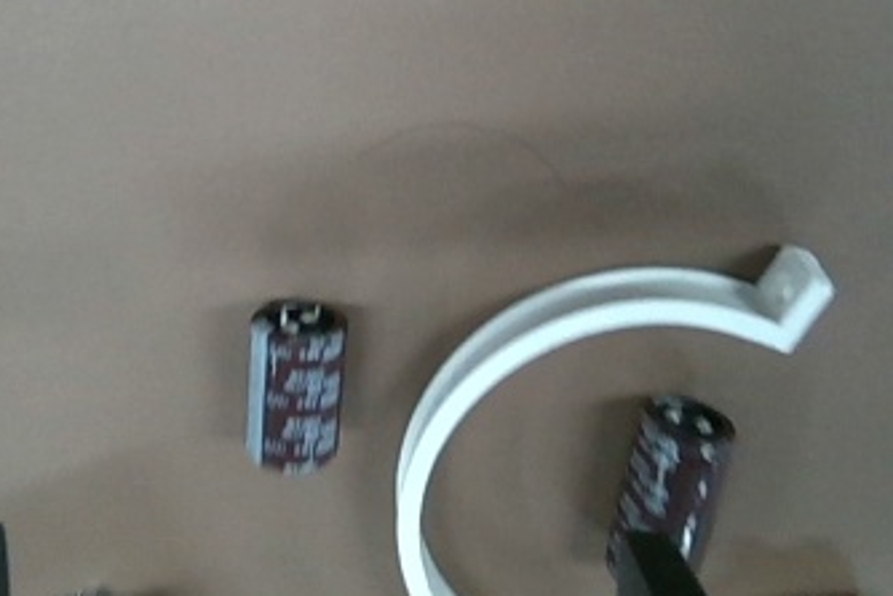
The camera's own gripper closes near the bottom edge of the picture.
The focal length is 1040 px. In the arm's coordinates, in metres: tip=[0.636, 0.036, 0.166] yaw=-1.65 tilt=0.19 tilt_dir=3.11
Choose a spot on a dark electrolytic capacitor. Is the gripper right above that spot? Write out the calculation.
Dark electrolytic capacitor: pixel (295, 335)
Where the gripper would land: (338, 244)
Error right in the picture ~ -0.013 m
Error up in the picture ~ -0.020 m
Picture right, in the arm's axes = (cos(yaw), sin(yaw)) = (cos(-1.65), sin(-1.65)) = (-0.079, -0.997)
Picture up, in the arm's axes = (-sin(yaw), cos(yaw)) = (0.997, -0.079)
Move = error right * picture right + error up * picture up = -0.013 * (-0.079, -0.997) + (-0.020) * (0.997, -0.079) = (-0.019, 0.015) m
Goal = tip + move = (0.636, 0.036) + (-0.019, 0.015) = (0.617, 0.051) m
Length of the move = sqrt((-0.019)**2 + 0.015**2) = 0.024 m
Lined up (within 0.02 m)? 0.024 >= 0.02, so no
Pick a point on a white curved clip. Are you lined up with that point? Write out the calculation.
White curved clip: pixel (771, 314)
Where the gripper would land: (338, 244)
Error right in the picture ~ 0.132 m
Error up in the picture ~ -0.021 m
Picture right, in the arm's axes = (cos(yaw), sin(yaw)) = (cos(-1.65), sin(-1.65)) = (-0.079, -0.997)
Picture up, in the arm's axes = (-sin(yaw), cos(yaw)) = (0.997, -0.079)
Move = error right * picture right + error up * picture up = 0.132 * (-0.079, -0.997) + (-0.021) * (0.997, -0.079) = (-0.031, -0.130) m
Goal = tip + move = (0.636, 0.036) + (-0.031, -0.130) = (0.605, -0.094) m
Length of the move = sqrt((-0.031)**2 + (-0.130)**2) = 0.134 m
Lined up (within 0.02 m)? 0.134 >= 0.02, so no
